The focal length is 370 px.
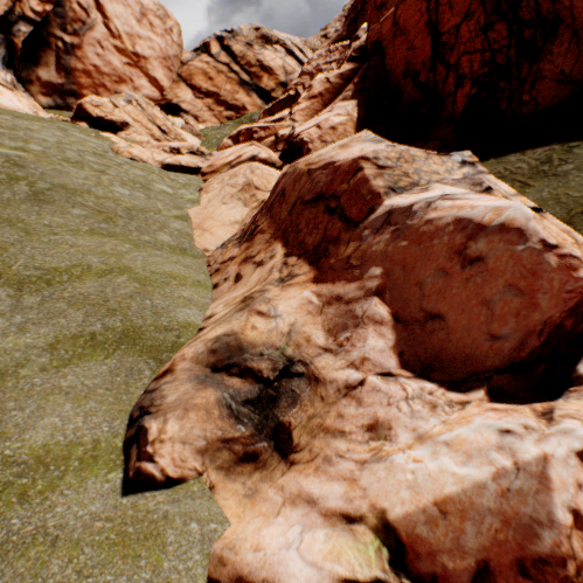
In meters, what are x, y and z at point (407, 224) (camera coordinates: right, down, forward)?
(2.77, -1.60, 8.74)

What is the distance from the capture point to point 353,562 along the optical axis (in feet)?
17.4

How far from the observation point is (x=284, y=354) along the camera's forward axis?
878 centimetres

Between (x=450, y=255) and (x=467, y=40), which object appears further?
(x=467, y=40)

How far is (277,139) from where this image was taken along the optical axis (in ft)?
91.9

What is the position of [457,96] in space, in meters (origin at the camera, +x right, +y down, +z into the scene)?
(10.61, -12.46, 23.01)

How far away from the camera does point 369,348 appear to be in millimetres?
7912

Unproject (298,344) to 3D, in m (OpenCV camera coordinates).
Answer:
(0.19, 1.22, 8.86)

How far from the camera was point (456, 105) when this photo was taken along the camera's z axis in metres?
23.0

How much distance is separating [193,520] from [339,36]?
63.2 meters

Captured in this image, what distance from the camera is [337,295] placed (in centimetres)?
923

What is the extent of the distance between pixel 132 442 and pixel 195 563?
2434mm

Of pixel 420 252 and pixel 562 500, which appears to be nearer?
pixel 562 500

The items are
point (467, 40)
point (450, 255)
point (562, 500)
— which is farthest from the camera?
point (467, 40)

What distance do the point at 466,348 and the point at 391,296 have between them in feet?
6.35

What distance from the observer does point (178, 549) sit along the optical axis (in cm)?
618

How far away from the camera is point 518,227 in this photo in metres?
6.92

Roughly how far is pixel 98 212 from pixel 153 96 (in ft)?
116

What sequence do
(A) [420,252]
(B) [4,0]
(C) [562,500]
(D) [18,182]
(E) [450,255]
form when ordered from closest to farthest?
(C) [562,500], (E) [450,255], (A) [420,252], (D) [18,182], (B) [4,0]

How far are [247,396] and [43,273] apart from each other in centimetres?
733

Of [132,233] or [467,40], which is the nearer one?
[132,233]

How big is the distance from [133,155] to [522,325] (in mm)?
22924

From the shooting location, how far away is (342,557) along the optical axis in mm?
5351
